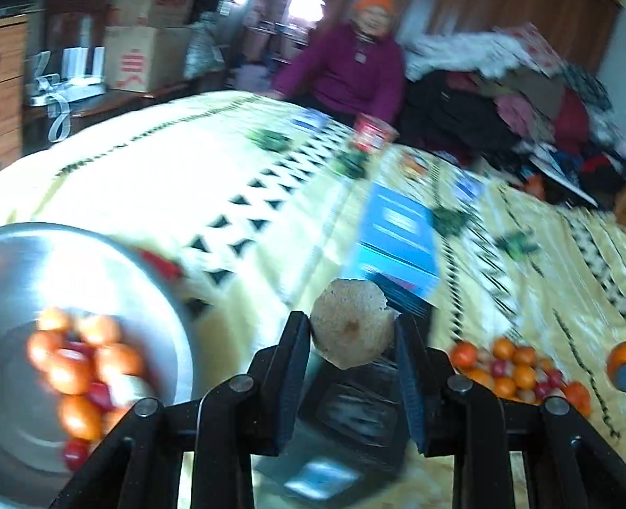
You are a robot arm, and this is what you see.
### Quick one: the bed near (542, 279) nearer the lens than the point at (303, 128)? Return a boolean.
True

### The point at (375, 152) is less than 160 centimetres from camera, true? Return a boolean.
True

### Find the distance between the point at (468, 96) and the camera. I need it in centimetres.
Approximately 133.2 centimetres.

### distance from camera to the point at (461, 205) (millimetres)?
I'd say 962 millimetres.

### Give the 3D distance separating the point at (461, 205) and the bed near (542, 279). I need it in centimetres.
It's about 37.0 centimetres.

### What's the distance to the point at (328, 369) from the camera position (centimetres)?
Close to 18.8 centimetres.

